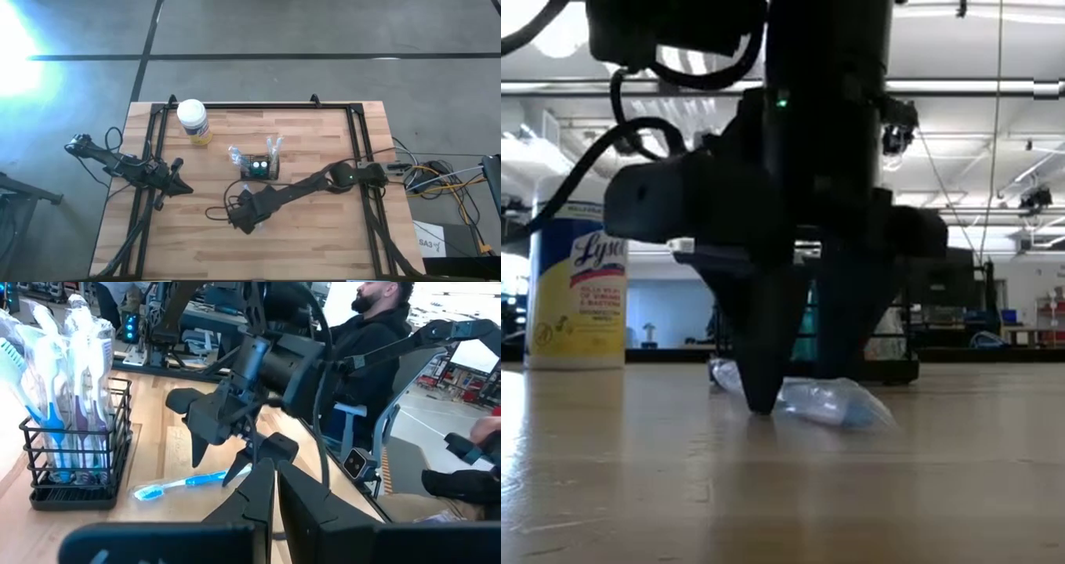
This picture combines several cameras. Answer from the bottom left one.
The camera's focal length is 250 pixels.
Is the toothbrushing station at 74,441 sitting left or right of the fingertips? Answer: That's left.
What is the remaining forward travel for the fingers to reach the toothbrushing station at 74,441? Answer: Close to 13.0 cm.
